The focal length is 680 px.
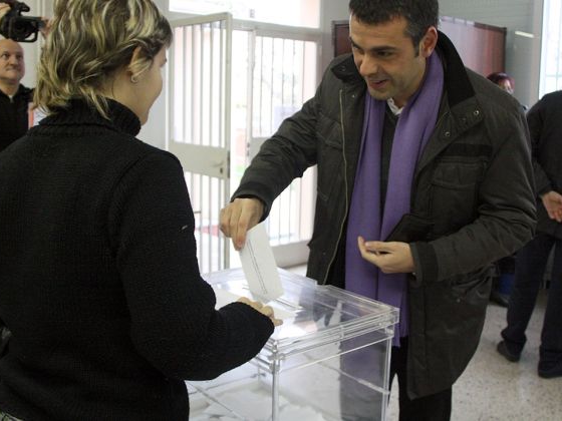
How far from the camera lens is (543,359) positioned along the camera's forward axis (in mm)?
3410

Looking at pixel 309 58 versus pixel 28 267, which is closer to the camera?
pixel 28 267

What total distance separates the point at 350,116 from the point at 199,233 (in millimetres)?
2781

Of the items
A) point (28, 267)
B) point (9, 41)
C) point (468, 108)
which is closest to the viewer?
point (28, 267)

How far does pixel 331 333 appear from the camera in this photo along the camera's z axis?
1.31 meters

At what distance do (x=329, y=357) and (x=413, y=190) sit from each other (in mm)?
458

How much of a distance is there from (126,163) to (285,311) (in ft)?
2.01

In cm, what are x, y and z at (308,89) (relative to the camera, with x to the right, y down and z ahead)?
(22, -96, 540)

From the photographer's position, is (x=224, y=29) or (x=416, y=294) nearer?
(x=416, y=294)

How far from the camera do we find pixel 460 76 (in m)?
1.60

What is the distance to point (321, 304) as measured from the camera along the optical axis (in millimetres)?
1484

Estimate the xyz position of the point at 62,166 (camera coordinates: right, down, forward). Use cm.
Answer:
(-29, -6, 94)

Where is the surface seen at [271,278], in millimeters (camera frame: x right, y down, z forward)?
(-19, 140, 1415)

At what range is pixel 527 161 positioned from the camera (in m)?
1.59

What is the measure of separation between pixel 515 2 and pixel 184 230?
4.83 metres

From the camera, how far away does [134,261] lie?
2.91 feet

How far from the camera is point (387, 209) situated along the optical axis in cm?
162

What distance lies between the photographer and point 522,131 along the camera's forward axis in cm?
157

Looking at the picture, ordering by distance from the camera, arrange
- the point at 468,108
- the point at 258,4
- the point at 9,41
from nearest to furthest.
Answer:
the point at 468,108 < the point at 9,41 < the point at 258,4

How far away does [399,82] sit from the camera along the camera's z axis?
5.13 ft

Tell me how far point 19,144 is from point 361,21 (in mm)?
823

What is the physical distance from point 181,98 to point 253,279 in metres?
3.17

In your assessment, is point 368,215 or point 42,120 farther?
point 368,215
